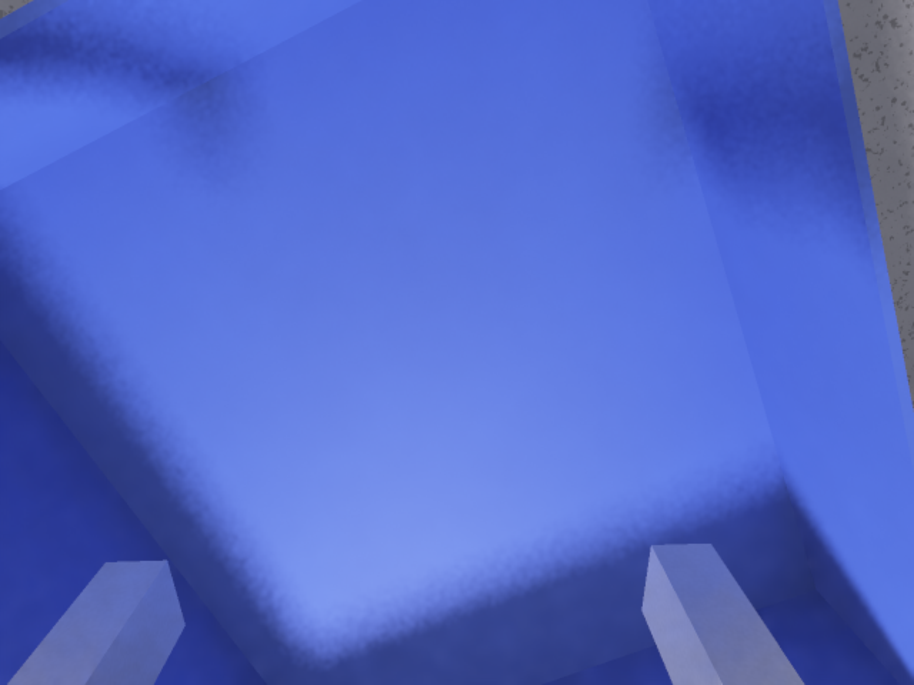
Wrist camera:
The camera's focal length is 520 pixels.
If the gripper moves 10 cm in the direction it points, is it still short of the bin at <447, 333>, or not? (Y/N) -> N.
If the gripper moves 20 cm in the direction it points, is it still short of the spot at <581, 393>, or not? (Y/N) -> N.
If the gripper moves 17 cm in the direction it points, is it still short of the spot at <444, 266>, or not? (Y/N) -> N.
If the gripper moves 20 cm in the direction it points, is it still short of the spot at <550, 423>, or not? (Y/N) -> N.
